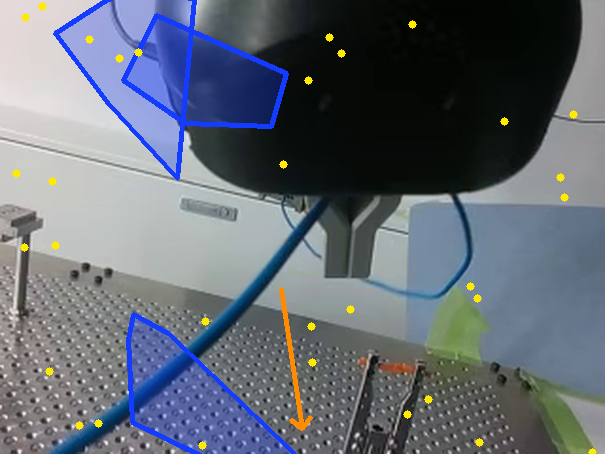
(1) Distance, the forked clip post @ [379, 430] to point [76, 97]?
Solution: The distance of the forked clip post @ [379, 430] from point [76, 97] is about 51.1 in.
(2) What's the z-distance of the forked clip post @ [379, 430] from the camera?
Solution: In camera coordinates, the forked clip post @ [379, 430] has a depth of 12.3 in.
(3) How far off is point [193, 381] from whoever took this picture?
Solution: Along the camera's viewing axis, point [193, 381] is 21.2 in out.
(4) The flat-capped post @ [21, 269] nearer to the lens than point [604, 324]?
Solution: yes
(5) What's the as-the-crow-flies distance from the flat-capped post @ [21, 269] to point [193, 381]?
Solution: The 3D distance between the flat-capped post @ [21, 269] and point [193, 381] comes to 8.1 in.
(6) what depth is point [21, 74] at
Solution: The distance from the camera to point [21, 74] comes out to 54.7 in.
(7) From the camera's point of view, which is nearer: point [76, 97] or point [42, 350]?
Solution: Of point [42, 350] and point [76, 97], the one nearer the lens is point [42, 350].
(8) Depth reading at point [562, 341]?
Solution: Point [562, 341] has a depth from the camera of 35.1 in.
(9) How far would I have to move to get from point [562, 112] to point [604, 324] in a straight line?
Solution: The distance of point [562, 112] from point [604, 324] is about 20.4 in.
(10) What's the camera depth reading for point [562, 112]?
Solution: The distance between the lens and point [562, 112] is 48.6 in.
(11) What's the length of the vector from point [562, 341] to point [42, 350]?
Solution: In the real scene, point [562, 341] and point [42, 350] are separated by 29.2 in, point to point.
